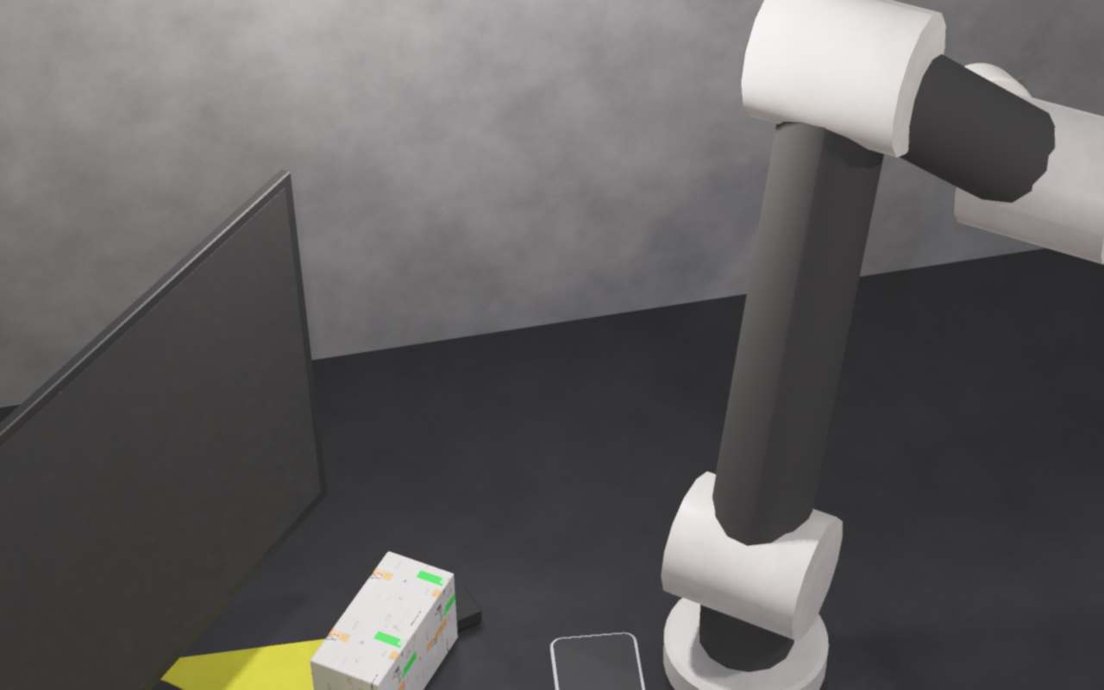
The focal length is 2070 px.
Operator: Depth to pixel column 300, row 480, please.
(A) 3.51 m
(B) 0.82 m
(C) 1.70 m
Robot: (C) 1.70 m
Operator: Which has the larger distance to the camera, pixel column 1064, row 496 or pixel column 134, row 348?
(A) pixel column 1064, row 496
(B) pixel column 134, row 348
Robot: (A) pixel column 1064, row 496
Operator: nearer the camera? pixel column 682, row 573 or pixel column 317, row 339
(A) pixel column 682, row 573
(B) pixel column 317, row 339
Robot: (A) pixel column 682, row 573
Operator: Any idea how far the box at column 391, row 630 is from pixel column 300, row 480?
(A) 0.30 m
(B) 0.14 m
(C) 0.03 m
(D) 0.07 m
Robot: (B) 0.14 m
